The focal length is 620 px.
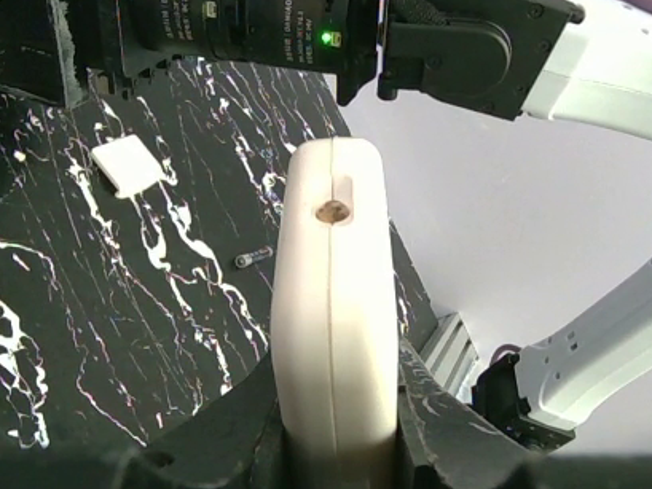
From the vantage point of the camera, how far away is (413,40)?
26.4 centimetres

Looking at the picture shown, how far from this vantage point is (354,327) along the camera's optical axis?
0.077 m

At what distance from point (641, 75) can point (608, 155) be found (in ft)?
1.674

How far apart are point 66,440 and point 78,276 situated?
3.60 inches

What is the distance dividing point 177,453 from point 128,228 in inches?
13.41

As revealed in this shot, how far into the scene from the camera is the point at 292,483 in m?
0.096

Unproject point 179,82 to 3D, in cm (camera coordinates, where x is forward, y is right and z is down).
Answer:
(51.3, -11.8, -13.2)

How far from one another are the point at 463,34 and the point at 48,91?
201mm

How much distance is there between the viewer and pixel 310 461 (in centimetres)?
8.7

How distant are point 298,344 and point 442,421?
0.026 meters

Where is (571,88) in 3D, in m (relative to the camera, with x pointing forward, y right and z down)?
(0.291, 0.116, -0.074)

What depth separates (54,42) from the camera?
0.957ft

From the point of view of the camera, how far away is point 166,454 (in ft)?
0.242

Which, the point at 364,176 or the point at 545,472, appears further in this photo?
the point at 364,176

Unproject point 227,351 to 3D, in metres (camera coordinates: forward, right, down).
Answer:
(0.429, -0.068, 0.074)

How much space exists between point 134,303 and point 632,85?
11.62 inches

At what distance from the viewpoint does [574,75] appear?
28.6 centimetres

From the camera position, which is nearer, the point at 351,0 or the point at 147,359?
the point at 351,0

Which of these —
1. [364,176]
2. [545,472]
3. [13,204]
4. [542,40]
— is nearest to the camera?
[545,472]

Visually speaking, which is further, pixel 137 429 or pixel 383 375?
pixel 137 429

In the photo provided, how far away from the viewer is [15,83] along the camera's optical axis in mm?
319

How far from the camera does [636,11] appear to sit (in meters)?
0.287

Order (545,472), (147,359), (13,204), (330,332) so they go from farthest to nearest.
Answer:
(147,359) > (13,204) > (330,332) > (545,472)
